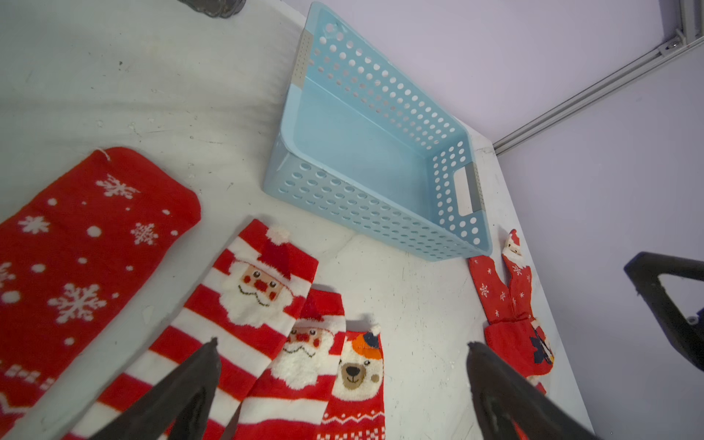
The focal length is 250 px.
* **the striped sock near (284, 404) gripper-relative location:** 48 millimetres to the left, 116 millimetres down and 45 millimetres forward
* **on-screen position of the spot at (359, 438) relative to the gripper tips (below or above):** below
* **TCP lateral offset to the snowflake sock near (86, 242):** 170 millimetres to the left
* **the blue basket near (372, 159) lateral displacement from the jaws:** 38 millimetres to the right
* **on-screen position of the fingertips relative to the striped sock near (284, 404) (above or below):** above
